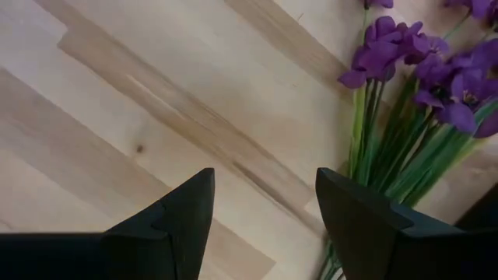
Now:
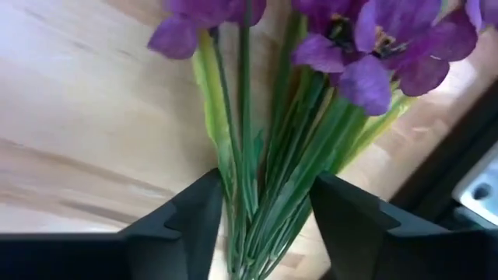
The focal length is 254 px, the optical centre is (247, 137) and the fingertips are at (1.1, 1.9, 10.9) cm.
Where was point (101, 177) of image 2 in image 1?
[259, 152]
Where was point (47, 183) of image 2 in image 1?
[232, 148]
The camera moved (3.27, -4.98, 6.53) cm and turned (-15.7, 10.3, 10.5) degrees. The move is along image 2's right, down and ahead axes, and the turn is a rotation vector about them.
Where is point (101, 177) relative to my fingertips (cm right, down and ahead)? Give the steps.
In image 1: (259, 152)
Lens distortion: small
With the camera's turn undone = (259, 152) rotated by (15.7, -10.3, -10.5) degrees = (209, 83)
Shift in x = 209 − 101 = 108 px
Pixels from centre = 209 − 247 = -38 px
Depth = (focal length × move right − pixels from centre × move ahead) ÷ shift = (254 × 3.27 − (-38) × 6.53) ÷ 108 = (830.58 − (-248.14)) ÷ 108 = 1078.72 ÷ 108 = 10.0 cm
Right of the camera = (x − centre x) × depth ÷ focal length = (101 − 247) × 10.0 ÷ 254 = -5.7 cm
Down from the camera = (y − centre y) × depth ÷ focal length = (177 − 137) × 10.0 ÷ 254 = 1.6 cm
From the fingertips = (right, down, depth) − fingertips = (-5.7, 1.6, 10.0) − (1.1, 1.9, 10.9) = (-6.8, -0.3, -0.9) cm
Would closing now pinch that exact spot? no
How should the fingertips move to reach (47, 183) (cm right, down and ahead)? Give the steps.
In image 1: (232, 148)
Lens distortion: small
With the camera's turn undone = (232, 148) rotated by (15.7, -10.3, -10.5) degrees = (180, 84)
Shift in x = 180 − 47 = 133 px
Pixels from centre = 180 − 247 = -67 px
Depth = (focal length × move right − pixels from centre × move ahead) ÷ shift = (254 × 3.27 − (-67) × 6.53) ÷ 133 = (830.58 − (-437.51)) ÷ 133 = 1268.09 ÷ 133 = 9.5 cm
Right of the camera ≈ -7.7 cm
Down from the camera ≈ 1.7 cm
From the fingertips = (right, down, depth) − fingertips = (-7.7, 1.7, 9.5) − (1.1, 1.9, 10.9) = (-8.8, -0.2, -1.4) cm
Would closing now pinch that exact spot? no
